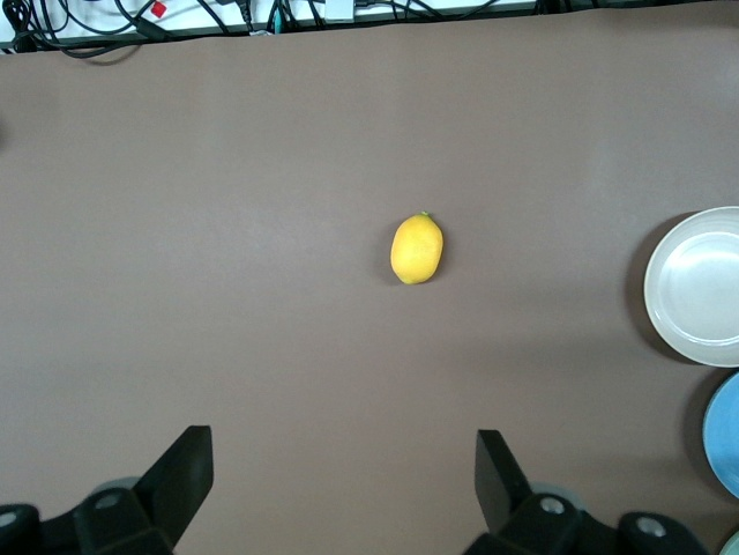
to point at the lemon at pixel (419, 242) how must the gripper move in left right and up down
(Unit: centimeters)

6.6 cm to the right, then 7.7 cm up.

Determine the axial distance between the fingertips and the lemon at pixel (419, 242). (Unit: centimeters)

38.6 cm.

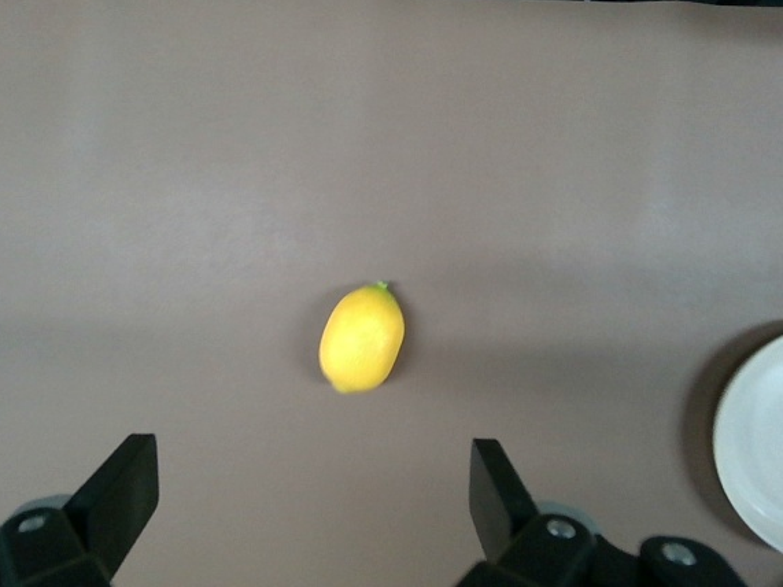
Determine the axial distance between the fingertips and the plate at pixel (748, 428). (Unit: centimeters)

26.3 cm.

